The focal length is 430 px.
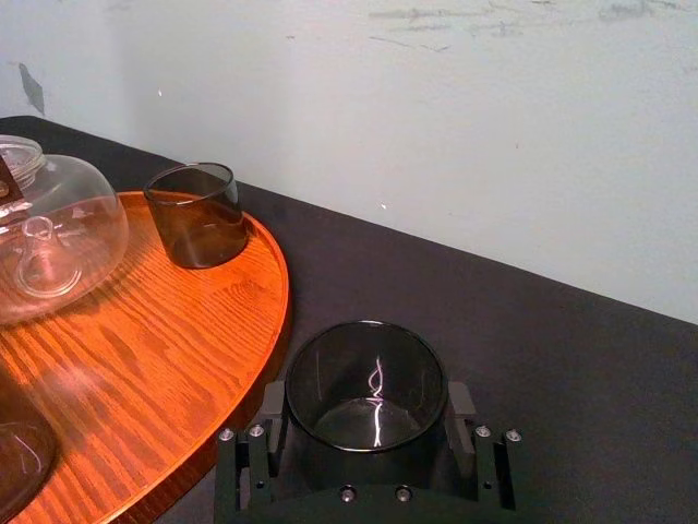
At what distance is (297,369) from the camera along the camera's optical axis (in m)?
0.189

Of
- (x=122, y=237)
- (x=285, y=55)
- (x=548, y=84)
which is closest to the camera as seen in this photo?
(x=548, y=84)

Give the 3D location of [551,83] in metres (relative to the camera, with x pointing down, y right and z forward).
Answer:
(-0.115, 0.124, 0.264)

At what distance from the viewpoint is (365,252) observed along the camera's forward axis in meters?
0.357

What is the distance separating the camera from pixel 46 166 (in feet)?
0.986

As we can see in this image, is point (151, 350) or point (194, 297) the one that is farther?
point (194, 297)

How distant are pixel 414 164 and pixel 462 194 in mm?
46

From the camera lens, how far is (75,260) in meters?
0.289

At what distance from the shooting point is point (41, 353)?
274 mm

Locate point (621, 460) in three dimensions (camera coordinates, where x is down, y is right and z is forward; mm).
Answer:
(93, 131, 206)

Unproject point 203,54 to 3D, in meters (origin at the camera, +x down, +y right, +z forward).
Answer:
(-0.210, -0.145, 0.418)

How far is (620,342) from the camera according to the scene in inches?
10.50

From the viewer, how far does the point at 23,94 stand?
700 millimetres

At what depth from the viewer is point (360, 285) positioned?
0.322 m

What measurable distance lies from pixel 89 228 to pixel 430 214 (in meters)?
0.258

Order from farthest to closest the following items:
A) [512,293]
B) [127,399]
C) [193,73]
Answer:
[193,73], [512,293], [127,399]

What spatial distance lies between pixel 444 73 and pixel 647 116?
12.7 cm

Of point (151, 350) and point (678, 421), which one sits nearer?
point (678, 421)

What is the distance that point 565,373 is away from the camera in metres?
0.249

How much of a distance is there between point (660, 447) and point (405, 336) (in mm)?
141

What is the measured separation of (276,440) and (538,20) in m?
0.268

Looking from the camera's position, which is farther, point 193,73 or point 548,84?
point 193,73

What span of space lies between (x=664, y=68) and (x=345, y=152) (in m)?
0.230
